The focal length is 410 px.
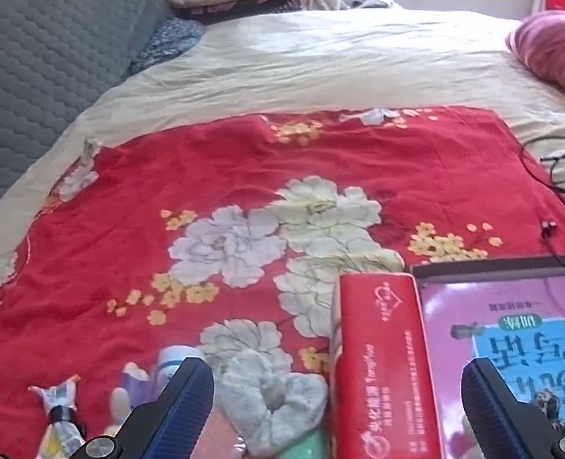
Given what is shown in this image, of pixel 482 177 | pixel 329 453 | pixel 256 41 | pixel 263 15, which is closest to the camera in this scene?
pixel 329 453

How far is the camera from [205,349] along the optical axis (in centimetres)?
40.9

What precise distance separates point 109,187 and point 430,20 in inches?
54.57

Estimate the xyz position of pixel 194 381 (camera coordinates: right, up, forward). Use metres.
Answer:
(-0.025, -0.041, 0.104)

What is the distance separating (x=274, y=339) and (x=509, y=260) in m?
0.271

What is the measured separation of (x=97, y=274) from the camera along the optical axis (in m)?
0.527

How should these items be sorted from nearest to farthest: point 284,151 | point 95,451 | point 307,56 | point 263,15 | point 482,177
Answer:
point 95,451 → point 482,177 → point 284,151 → point 307,56 → point 263,15

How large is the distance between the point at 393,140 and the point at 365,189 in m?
0.139

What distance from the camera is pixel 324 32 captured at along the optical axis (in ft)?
4.407

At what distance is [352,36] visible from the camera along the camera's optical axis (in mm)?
1274

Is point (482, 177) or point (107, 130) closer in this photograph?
point (482, 177)

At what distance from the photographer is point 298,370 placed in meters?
0.374

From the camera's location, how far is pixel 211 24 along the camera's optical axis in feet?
5.640

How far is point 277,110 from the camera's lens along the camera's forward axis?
0.844 metres

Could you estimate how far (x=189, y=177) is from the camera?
26.59 inches

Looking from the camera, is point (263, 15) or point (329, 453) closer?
point (329, 453)

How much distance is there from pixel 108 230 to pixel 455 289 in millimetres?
505

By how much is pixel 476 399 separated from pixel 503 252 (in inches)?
16.54

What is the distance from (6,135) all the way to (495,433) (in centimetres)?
108.1

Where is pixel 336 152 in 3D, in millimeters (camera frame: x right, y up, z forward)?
(87, 127, 662)

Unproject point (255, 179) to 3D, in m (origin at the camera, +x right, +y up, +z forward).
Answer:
(-0.044, 0.078, 0.638)

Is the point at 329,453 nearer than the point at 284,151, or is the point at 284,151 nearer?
the point at 329,453

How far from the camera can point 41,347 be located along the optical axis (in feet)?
1.433
